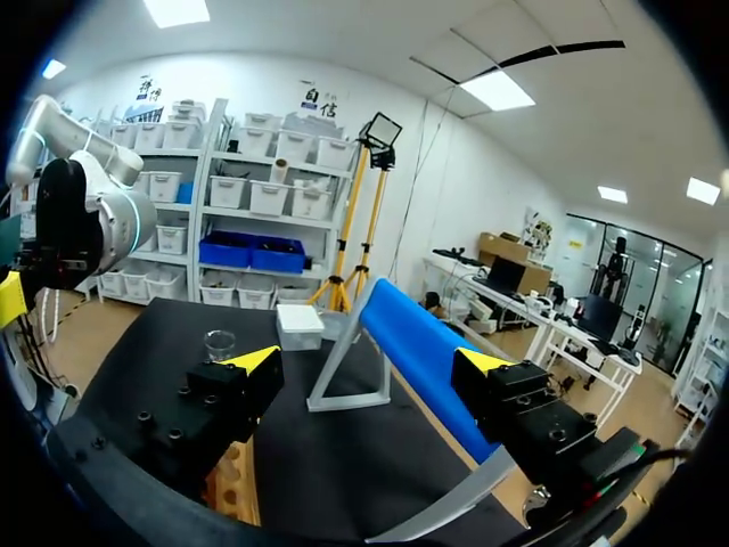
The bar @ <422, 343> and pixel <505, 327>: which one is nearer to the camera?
The bar @ <422, 343> is closer to the camera.
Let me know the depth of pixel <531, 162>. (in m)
I'd estimate 3.128m.
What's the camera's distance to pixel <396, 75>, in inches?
It's roughly 76.0in from the lens.
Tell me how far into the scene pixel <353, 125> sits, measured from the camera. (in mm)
Its depth is about 2146mm.
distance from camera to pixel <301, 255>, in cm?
178.2cm.
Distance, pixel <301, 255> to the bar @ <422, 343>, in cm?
The distance is about 166.6cm.
